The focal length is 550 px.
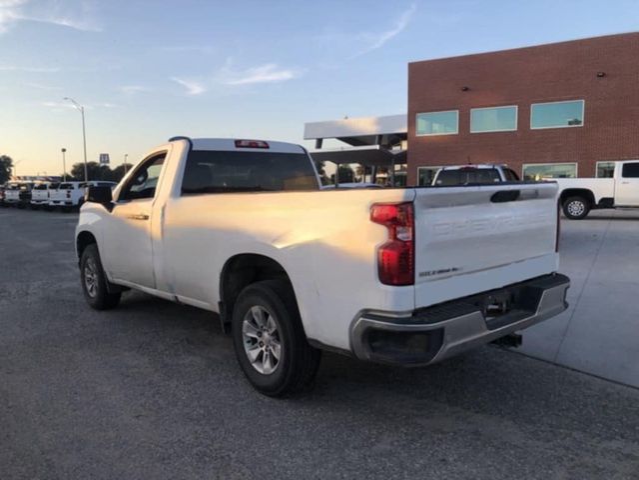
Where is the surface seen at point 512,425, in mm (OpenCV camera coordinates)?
(1298, 1245, 3713)

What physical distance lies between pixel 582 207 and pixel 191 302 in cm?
1677

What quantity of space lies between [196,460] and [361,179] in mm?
53747

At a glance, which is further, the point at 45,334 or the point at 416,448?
the point at 45,334

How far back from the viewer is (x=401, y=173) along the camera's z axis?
141ft

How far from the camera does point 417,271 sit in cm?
323

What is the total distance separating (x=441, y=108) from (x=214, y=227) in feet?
92.4

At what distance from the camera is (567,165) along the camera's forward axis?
27.7m

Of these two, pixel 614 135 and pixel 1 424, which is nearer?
pixel 1 424

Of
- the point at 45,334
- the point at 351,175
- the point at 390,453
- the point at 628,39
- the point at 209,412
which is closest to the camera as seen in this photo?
the point at 390,453

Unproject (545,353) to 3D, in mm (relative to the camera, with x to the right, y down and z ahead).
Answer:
(2111, 1058, 5156)

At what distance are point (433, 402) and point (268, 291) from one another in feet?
4.84

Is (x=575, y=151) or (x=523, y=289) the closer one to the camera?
(x=523, y=289)

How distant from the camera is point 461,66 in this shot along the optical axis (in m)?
29.8

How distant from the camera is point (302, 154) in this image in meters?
6.22

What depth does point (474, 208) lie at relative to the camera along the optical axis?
11.8 feet

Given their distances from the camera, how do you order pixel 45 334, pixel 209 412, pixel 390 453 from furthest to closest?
pixel 45 334 → pixel 209 412 → pixel 390 453

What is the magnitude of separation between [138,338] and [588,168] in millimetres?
26682

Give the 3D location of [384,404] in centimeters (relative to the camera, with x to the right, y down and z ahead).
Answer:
(48, 121, 405)

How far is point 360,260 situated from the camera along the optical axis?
10.8ft

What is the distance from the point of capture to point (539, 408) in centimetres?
398

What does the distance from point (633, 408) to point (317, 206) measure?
8.94 feet

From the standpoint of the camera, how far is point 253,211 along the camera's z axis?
4.13m
